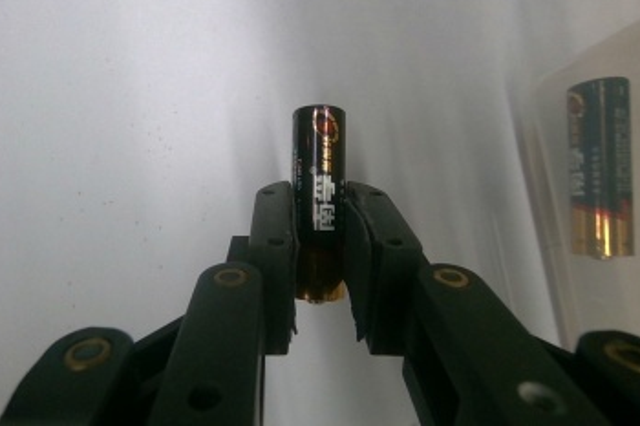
### Estimate the physical length of the black-and-gold AA battery at pixel <598, 97> from the picture.
I make the black-and-gold AA battery at pixel <598, 97> about 0.049 metres.

### distance from camera to the black-and-gold AA battery at pixel <598, 97>?
Approximately 0.107 metres.

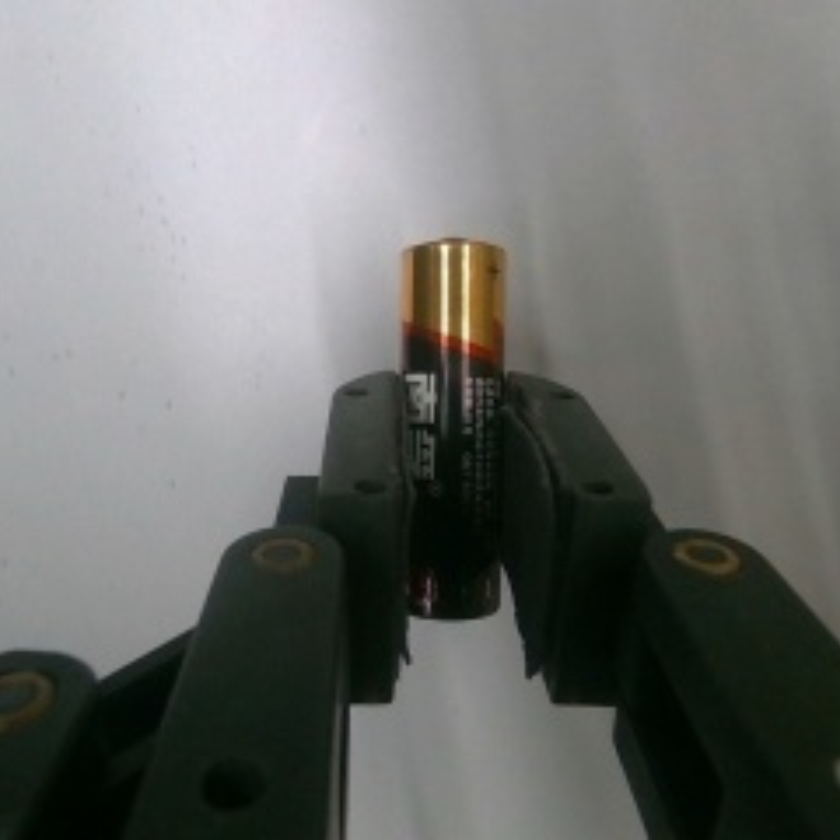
### distance from camera to the black-and-gold AA battery at pixel <449, 267>?
Approximately 0.084 metres.

